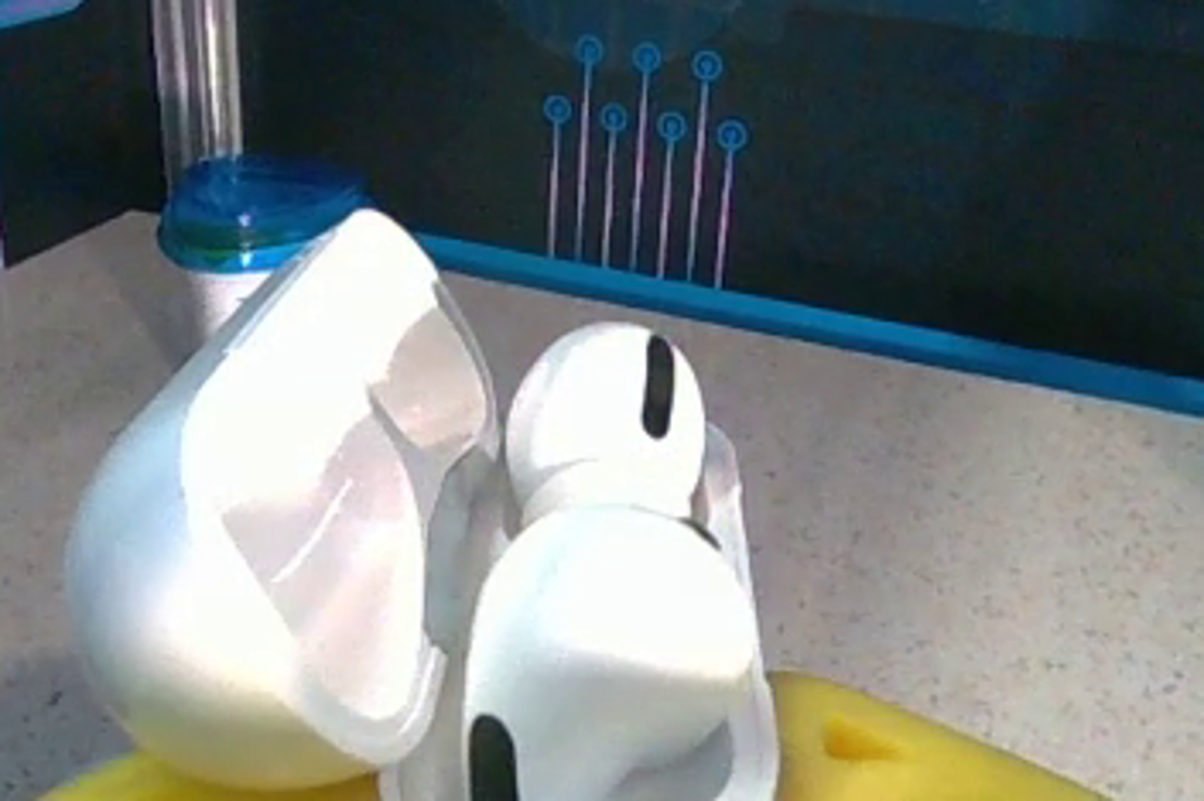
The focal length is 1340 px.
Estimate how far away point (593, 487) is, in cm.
8.0
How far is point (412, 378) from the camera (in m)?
0.085
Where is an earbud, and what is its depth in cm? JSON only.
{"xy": [613, 652], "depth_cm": 6.7}
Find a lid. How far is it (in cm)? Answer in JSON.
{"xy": [247, 542], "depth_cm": 6.5}
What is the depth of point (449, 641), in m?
0.072
